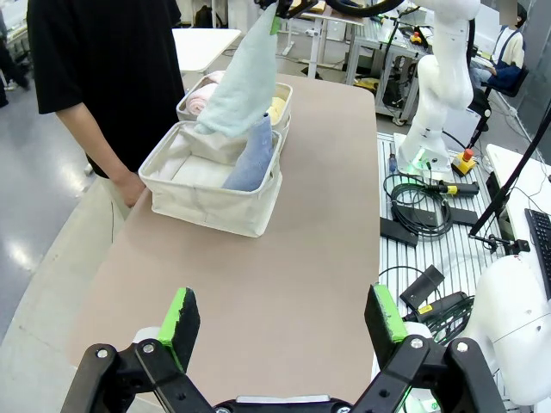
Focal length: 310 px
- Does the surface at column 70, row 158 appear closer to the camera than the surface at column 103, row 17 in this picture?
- no
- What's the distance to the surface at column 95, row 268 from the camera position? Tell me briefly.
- 5.1 feet or so.
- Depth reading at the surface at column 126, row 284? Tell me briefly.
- Roughly 1.9 feet.
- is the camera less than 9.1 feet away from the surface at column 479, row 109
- yes
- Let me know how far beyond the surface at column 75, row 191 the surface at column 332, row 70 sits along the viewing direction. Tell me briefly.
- Roughly 4.5 feet.
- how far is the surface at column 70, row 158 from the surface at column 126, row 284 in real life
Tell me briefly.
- Just about 6.9 feet.
